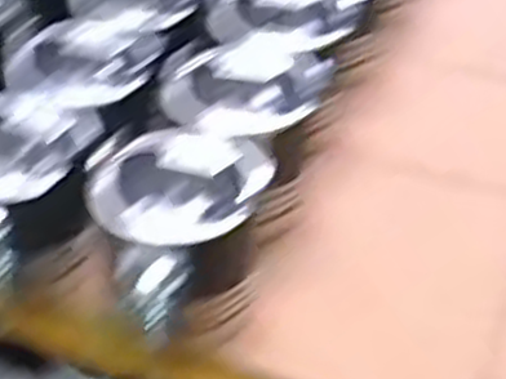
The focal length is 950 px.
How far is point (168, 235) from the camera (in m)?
0.547
